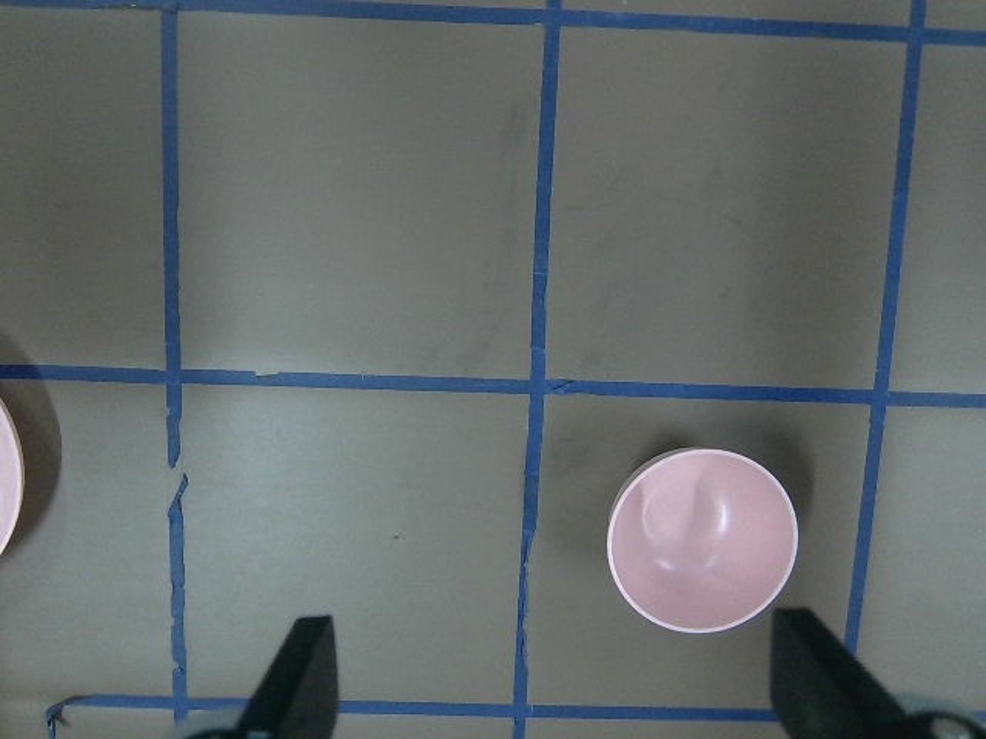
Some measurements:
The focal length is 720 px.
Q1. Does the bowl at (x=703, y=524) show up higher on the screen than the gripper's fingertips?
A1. Yes.

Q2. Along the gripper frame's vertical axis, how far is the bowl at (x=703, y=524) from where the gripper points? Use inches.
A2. Down by 3.2 in.

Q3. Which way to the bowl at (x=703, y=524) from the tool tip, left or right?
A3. Right.

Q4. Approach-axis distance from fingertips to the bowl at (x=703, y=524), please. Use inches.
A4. Approx. 12.9 in.

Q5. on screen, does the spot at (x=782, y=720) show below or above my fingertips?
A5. Below.

